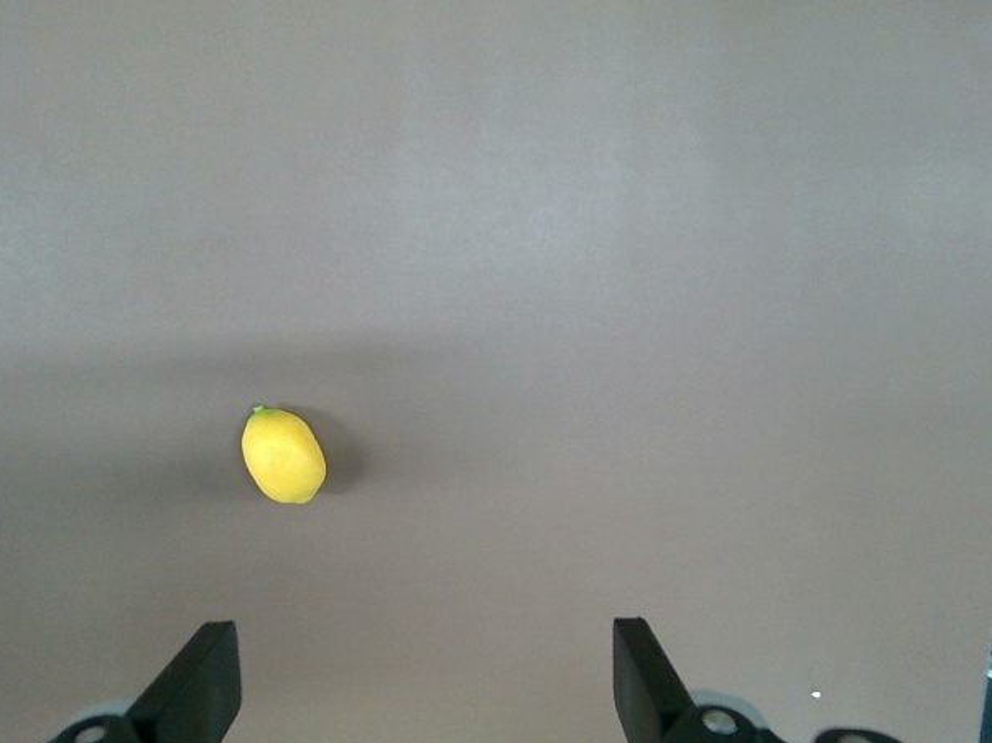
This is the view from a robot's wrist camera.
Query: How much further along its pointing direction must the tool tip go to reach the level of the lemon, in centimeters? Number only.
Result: 35.9
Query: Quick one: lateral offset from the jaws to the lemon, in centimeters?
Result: left 14.1
